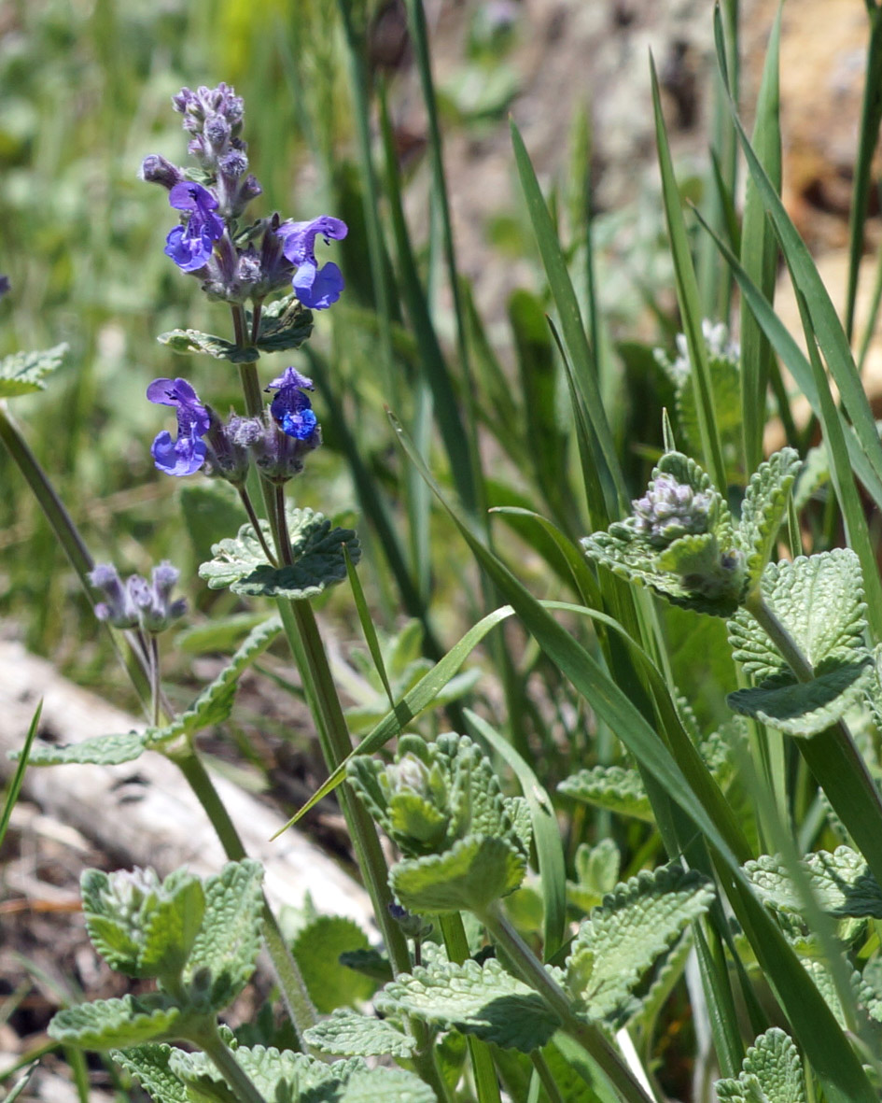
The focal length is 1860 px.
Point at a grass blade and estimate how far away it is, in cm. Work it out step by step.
Position in the image: (689, 299)
Edge pixels: (650, 61), (722, 487)
Apparent size = sqrt((722 - 650)**2 + (487 - 61)**2) = 432 px
Real size ~ 7.3 cm
Depth = focal length * real size / apparent size = 1860 * 7.3 / 432 = 31.4 cm
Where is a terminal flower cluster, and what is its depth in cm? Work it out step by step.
Position in the image: (224, 208)
Edge pixels: (174, 98), (310, 308)
Apparent size = sqrt((310 - 174)**2 + (308 - 98)**2) = 250 px
Real size ~ 3.7 cm
Depth = focal length * real size / apparent size = 1860 * 3.7 / 250 = 27.5 cm
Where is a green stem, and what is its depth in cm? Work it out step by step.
Position in the image: (270, 922)
Edge pixels: (187, 750), (305, 1050)
Apparent size = sqrt((305 - 187)**2 + (1050 - 750)**2) = 322 px
Real size ~ 5.5 cm
Depth = focal length * real size / apparent size = 1860 * 5.5 / 322 = 31.8 cm
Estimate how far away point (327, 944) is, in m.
0.344
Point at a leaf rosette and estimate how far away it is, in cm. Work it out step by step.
Position in the image: (445, 824)
Edge pixels: (397, 751), (494, 899)
Apparent size = sqrt((494 - 397)**2 + (899 - 751)**2) = 177 px
Real size ~ 2.3 cm
Depth = focal length * real size / apparent size = 1860 * 2.3 / 177 = 24.2 cm
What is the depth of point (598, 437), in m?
0.289
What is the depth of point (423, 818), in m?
0.234
